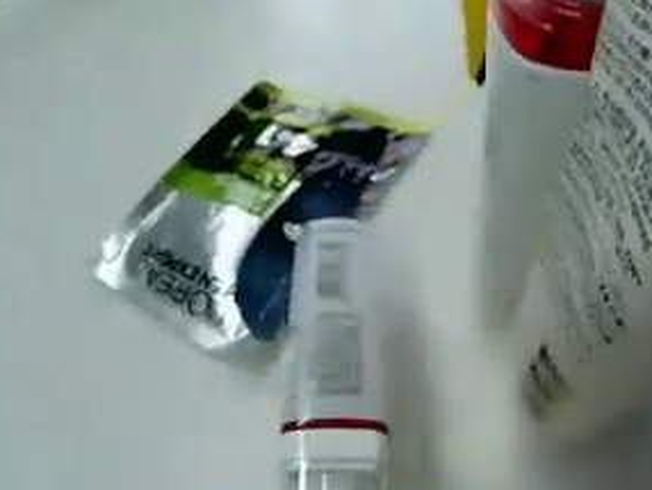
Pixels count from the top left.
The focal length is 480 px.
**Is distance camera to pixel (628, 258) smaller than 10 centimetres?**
Yes.

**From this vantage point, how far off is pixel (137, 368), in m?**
Roughly 0.20 metres.

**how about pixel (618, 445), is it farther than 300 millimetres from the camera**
No.

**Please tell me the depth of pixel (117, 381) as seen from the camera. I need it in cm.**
Roughly 19 centimetres.

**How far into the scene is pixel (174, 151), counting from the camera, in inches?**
Roughly 11 inches.

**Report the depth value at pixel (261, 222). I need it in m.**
Roughly 0.23 metres.

